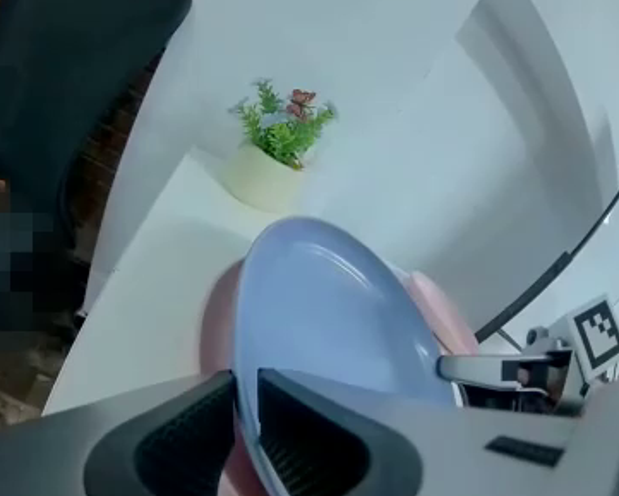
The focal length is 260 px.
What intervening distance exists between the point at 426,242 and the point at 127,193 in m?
0.94

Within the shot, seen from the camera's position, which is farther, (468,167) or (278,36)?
(468,167)

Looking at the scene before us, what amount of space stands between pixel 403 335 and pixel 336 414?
20.2cm

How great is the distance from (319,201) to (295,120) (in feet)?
0.74

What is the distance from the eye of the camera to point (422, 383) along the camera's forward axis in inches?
8.92

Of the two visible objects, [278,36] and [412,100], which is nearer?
[278,36]

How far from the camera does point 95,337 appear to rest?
11.2 cm

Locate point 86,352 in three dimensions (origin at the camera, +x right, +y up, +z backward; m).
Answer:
(-0.118, -0.060, -0.102)

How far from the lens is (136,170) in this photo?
42.8 cm

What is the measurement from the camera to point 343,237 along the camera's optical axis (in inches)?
8.60

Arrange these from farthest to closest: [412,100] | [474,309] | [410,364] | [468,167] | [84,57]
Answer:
[474,309]
[468,167]
[412,100]
[84,57]
[410,364]

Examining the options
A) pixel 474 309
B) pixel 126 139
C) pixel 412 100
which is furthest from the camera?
pixel 474 309

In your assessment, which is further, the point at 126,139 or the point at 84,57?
the point at 126,139

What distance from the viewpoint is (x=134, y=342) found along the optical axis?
0.421 ft

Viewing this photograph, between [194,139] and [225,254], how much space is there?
29.6 cm

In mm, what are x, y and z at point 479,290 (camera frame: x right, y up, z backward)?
(803, -197, -1169)

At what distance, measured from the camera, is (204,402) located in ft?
0.25

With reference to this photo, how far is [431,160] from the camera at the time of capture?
75.4cm

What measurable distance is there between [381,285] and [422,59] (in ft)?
1.44

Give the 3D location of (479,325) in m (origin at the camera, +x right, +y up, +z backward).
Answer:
(0.939, -0.411, -1.338)

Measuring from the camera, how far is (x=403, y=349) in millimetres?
244

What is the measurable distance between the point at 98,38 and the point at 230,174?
34.6 cm

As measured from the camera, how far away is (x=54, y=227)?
354 mm
